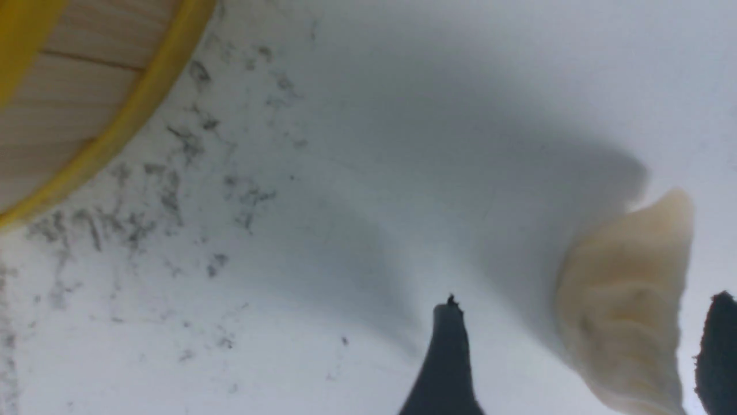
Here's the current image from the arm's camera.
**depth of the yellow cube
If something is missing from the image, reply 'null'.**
null

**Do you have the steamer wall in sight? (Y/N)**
Y

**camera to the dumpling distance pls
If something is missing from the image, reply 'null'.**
about 118 millimeters

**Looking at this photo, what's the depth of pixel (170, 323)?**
about 133 millimeters

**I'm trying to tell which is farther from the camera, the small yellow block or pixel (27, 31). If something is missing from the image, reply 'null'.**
null

